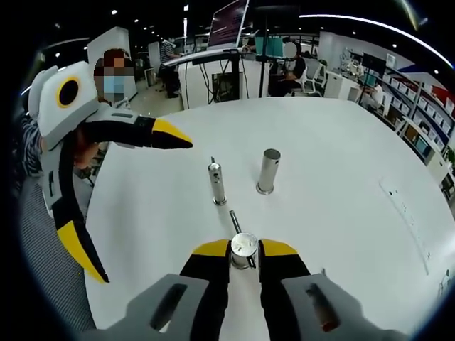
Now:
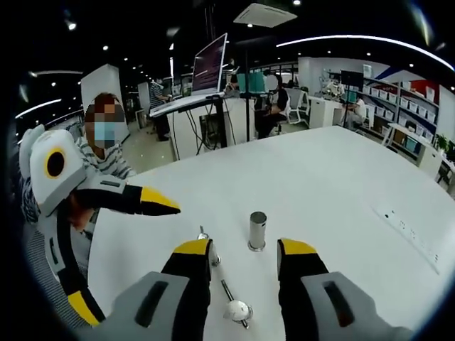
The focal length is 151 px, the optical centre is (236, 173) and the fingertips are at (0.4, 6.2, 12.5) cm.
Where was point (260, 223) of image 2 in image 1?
[274, 159]
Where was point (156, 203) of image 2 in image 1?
[168, 134]
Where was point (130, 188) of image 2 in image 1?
[142, 119]
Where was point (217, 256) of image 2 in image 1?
[223, 196]
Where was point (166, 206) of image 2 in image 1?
[178, 138]
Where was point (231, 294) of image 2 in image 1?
[239, 225]
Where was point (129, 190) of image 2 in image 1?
[141, 121]
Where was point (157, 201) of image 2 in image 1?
[169, 132]
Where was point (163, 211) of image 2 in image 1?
[174, 144]
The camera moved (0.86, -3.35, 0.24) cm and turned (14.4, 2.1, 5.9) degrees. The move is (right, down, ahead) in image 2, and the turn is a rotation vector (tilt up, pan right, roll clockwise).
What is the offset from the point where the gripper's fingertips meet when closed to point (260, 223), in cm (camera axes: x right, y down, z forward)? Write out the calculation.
In image 1: (274, 159)
Lens distortion: too large to triangulate
Estimated depth ≈ 16.0 cm
Right of the camera ≈ 2.6 cm
Down from the camera ≈ 5.6 cm
Offset = (right, down, depth) - fingertips = (2.6, 5.6, 16.0) - (0.4, 6.2, 12.5) = (2.2, -0.6, 3.5) cm
Would the fingertips close on that exact spot? no
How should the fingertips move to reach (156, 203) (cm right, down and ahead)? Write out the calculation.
In image 1: (168, 134)
Lens distortion: too large to triangulate
Estimated depth ≈ 13.9 cm
Right of the camera ≈ -8.4 cm
Down from the camera ≈ 3.1 cm
Offset = (right, down, depth) - fingertips = (-8.4, 3.1, 13.9) - (0.4, 6.2, 12.5) = (-8.8, -3.1, 1.4) cm
Would the fingertips close on that exact spot? no
